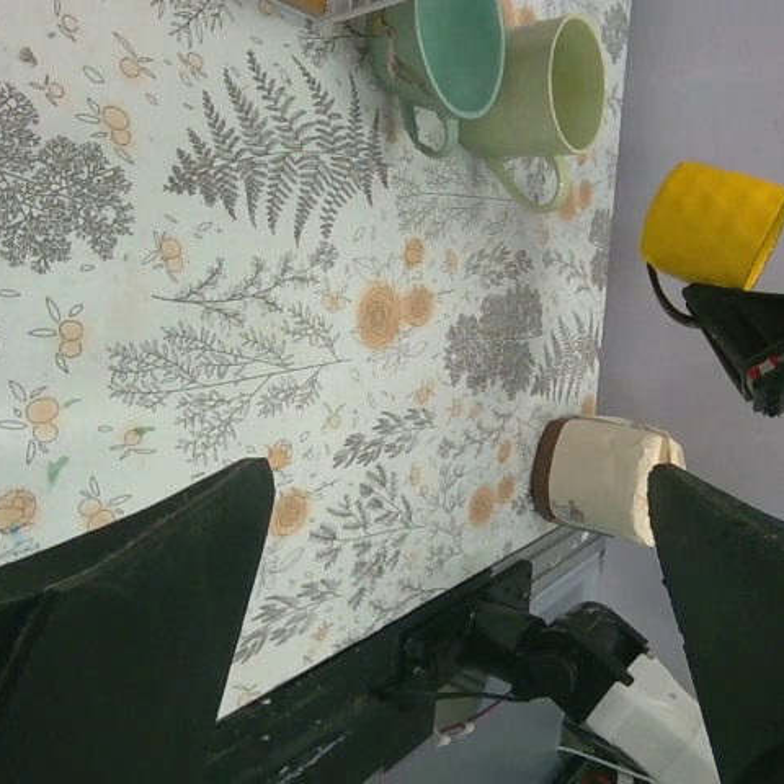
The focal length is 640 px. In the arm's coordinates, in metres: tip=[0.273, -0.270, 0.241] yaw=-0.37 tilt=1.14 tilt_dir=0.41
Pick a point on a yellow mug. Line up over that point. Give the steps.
Yellow mug: at (714, 221)
Where the gripper would land: (26, 387)
Gap right in the image ≈ 0.352 m
Gap up in the image ≈ 0.085 m
Image right, in the arm's axes = (cos(yaw), sin(yaw)) = (cos(-0.37), sin(-0.37)) = (0.932, -0.362)
Image up, in the arm's axes = (-sin(yaw), cos(yaw)) = (0.362, 0.932)
Move = gap right * image right + gap up * image up = 0.352 * (0.932, -0.362) + 0.085 * (0.362, 0.932) = (0.359, -0.048) m
Goal = tip + move = (0.273, -0.270) + (0.359, -0.048) = (0.632, -0.318) m
Distance to move = sqrt(0.359^2 + (-0.048)^2) = 0.362 m
Lined up before moving (within 0.02 m)? 0.362 >= 0.02, so no
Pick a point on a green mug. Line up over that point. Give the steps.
Green mug: at (453, 33)
Where the gripper would land: (26, 387)
Gap right in the image ≈ 0.243 m
Gap up in the image ≈ 0.198 m
Image right, in the arm's axes = (cos(yaw), sin(yaw)) = (cos(-0.37), sin(-0.37)) = (0.932, -0.362)
Image up, in the arm's axes = (-sin(yaw), cos(yaw)) = (0.362, 0.932)
Move = gap right * image right + gap up * image up = 0.243 * (0.932, -0.362) + 0.198 * (0.362, 0.932) = (0.298, 0.097) m
Goal = tip + move = (0.273, -0.270) + (0.298, 0.097) = (0.571, -0.173) m
Distance to move = sqrt(0.298^2 + 0.097^2) = 0.313 m
Lined up before moving (within 0.02 m)? 0.313 >= 0.02, so no
